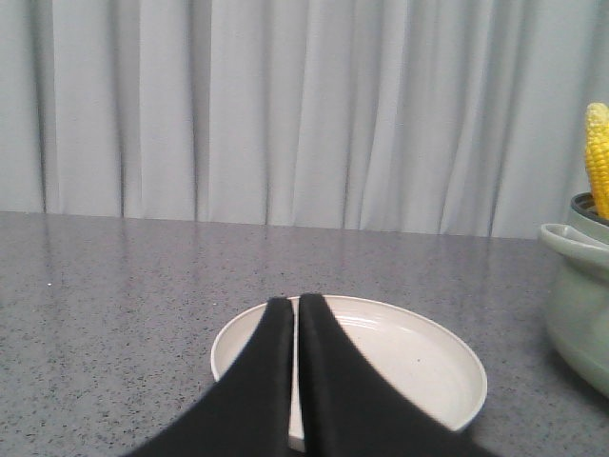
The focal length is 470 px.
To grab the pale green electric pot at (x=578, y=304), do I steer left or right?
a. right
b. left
a.
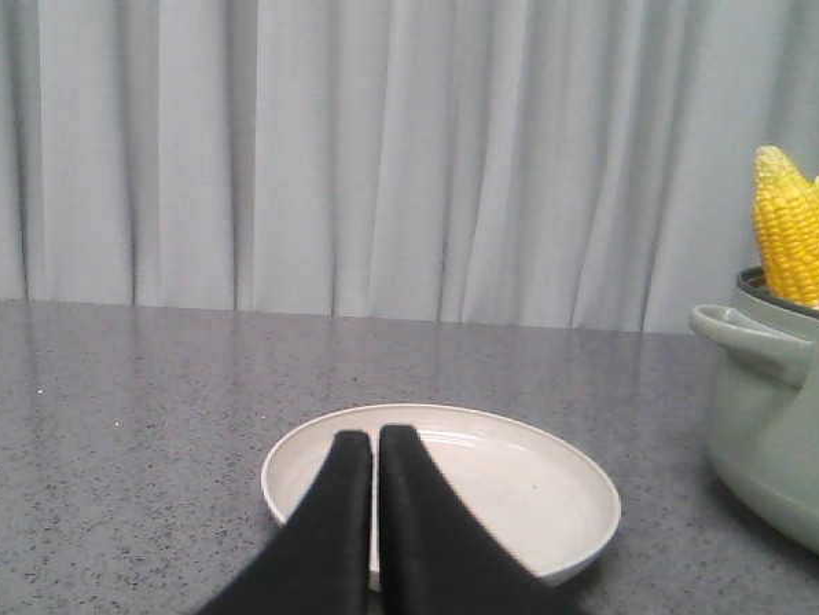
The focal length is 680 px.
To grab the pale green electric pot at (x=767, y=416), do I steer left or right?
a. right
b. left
a.
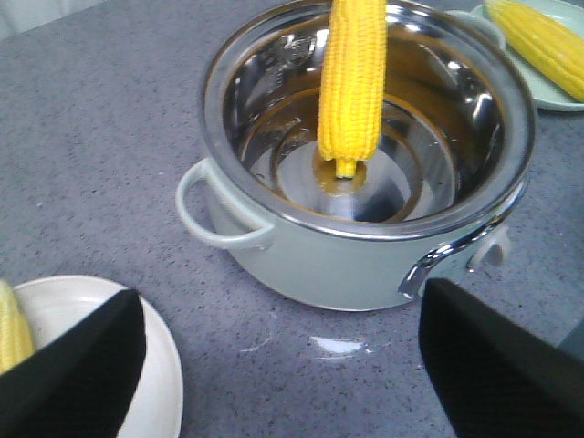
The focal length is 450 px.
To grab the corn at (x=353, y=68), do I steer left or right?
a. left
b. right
b.
